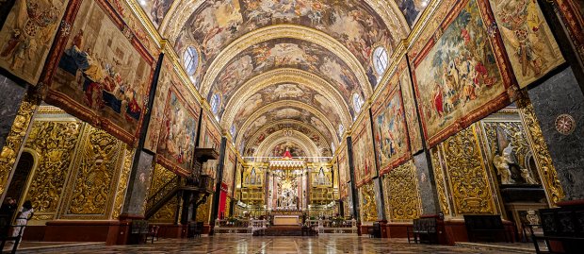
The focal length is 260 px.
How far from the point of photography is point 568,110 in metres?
4.41

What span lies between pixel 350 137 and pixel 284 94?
839 cm

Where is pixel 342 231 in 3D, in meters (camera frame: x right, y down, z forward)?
(3.42, 7.11, 17.64)

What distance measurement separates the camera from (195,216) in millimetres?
14297

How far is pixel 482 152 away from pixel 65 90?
523 inches

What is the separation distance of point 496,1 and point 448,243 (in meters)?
6.79

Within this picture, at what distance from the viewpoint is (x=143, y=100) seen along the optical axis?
30.8 feet

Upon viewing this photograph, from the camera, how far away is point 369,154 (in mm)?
15328

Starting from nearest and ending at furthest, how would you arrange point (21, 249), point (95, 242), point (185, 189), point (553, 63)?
point (553, 63) < point (21, 249) < point (95, 242) < point (185, 189)

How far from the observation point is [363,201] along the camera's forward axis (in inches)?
678

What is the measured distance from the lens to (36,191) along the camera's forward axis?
31.8 ft

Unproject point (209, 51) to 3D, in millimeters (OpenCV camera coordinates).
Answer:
(-4644, -4246, 14625)

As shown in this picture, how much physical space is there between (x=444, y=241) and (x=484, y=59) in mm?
5519

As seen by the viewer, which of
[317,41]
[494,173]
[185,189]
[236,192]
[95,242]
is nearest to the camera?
[95,242]

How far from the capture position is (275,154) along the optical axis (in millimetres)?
33062

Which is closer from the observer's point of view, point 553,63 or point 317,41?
point 553,63

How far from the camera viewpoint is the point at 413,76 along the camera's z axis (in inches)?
404

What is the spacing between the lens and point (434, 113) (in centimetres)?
885

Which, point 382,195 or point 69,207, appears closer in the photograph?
point 69,207

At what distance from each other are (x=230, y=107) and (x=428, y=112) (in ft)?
48.7

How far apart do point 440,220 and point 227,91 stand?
15543 mm

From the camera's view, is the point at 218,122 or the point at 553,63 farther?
the point at 218,122

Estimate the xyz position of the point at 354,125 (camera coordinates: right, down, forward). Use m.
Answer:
(4.52, -0.14, 18.75)
